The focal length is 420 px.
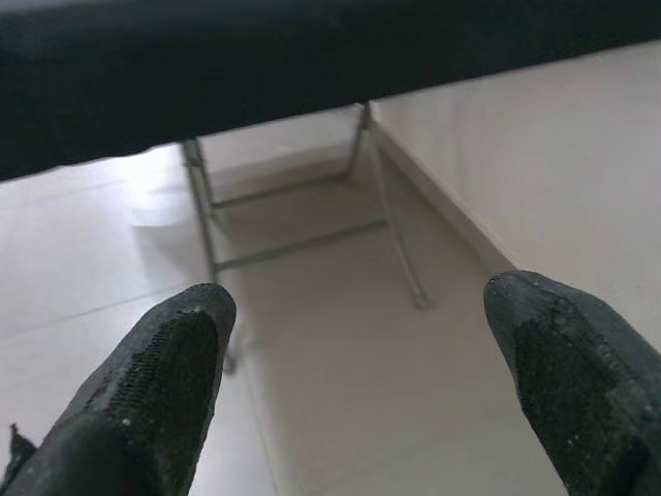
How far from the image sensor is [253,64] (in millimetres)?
318

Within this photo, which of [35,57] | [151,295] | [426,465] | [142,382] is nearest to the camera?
[142,382]

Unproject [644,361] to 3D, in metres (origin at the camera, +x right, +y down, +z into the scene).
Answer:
(0.046, 0.017, 0.062)

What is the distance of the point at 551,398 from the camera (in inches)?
2.91

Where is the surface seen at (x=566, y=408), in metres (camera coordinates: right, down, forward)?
(0.039, 0.027, 0.070)

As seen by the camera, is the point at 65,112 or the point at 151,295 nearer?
the point at 65,112

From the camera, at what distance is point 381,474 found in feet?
2.613

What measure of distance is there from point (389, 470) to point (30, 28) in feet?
2.742

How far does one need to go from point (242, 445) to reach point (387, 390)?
1.032ft

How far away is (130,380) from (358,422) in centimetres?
85.7

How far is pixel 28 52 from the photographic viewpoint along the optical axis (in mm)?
289

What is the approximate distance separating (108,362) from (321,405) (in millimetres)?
859

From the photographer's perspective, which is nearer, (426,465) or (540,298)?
(540,298)

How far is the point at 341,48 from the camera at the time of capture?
324 mm

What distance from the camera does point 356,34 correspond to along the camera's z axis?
0.321 m

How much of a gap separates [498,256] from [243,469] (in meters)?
0.792

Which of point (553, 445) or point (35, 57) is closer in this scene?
point (553, 445)

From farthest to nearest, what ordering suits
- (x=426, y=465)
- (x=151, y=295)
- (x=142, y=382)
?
(x=151, y=295), (x=426, y=465), (x=142, y=382)

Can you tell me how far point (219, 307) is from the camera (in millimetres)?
90

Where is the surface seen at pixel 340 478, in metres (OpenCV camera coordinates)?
(0.011, 0.440, 0.793)

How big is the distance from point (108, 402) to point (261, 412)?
875 mm

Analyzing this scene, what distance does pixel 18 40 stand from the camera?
288mm

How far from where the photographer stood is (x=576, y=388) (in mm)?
67
